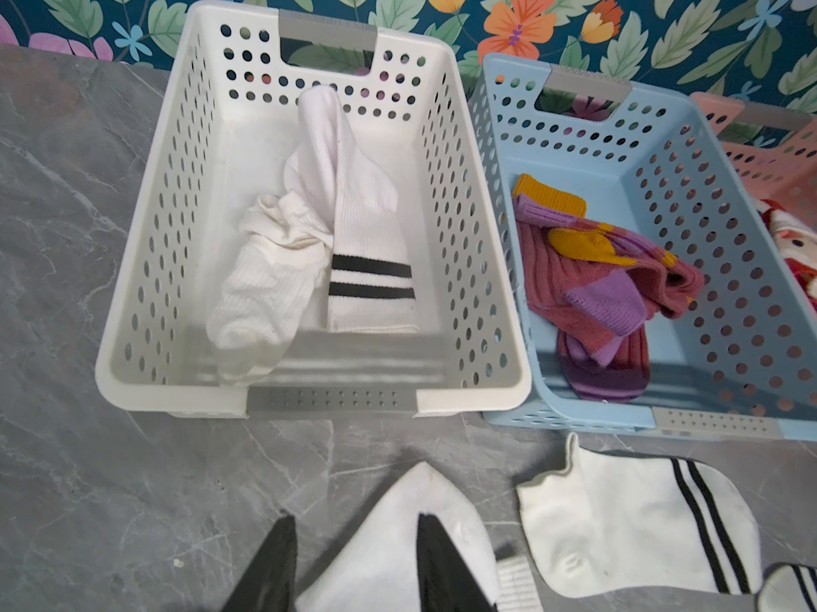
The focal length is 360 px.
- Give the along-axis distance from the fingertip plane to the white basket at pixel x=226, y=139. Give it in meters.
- 0.302 meters
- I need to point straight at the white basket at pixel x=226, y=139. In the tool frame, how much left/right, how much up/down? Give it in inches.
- left: 4.8 inches and up: 3.2 inches
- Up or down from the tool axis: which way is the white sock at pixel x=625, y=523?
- down
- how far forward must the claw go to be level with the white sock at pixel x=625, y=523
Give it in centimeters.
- 10.5 centimeters
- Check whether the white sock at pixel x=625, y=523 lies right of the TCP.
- yep
